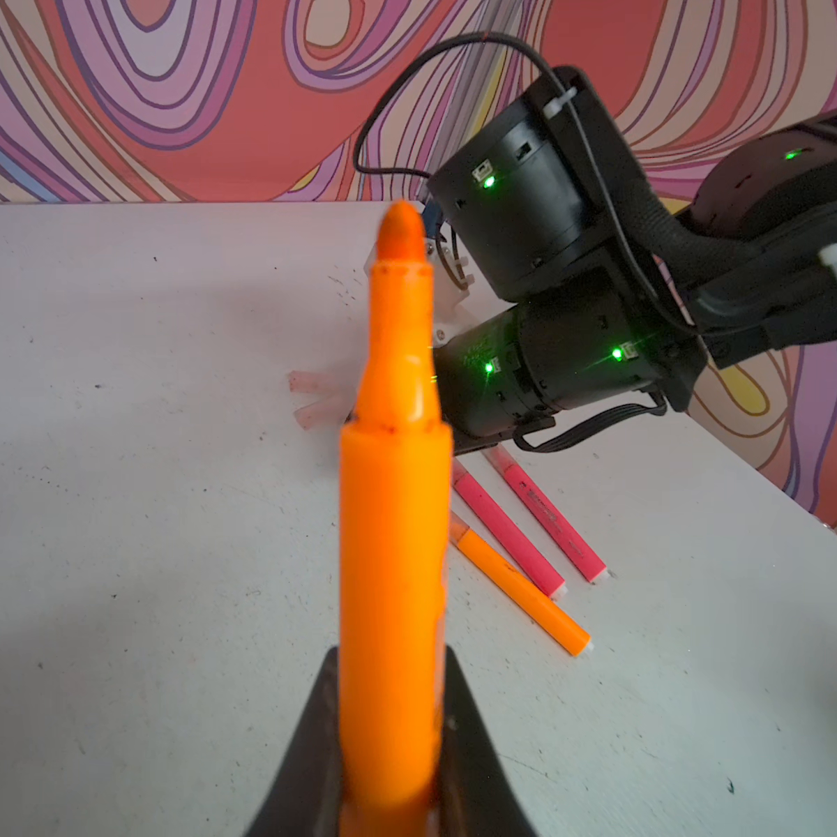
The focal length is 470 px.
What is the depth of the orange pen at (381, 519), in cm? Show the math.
Real span ≈ 1.4 cm
Edge pixels: (340, 518), (447, 521)
Span in the image = √((447 − 340)² + (521 − 518)²) = 107 px
Distance = focal length × real span ÷ span in the image = 470 × 1.4 ÷ 107 = 6.1 cm
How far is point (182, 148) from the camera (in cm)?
50.4
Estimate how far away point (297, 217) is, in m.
0.57
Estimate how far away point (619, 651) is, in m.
0.30
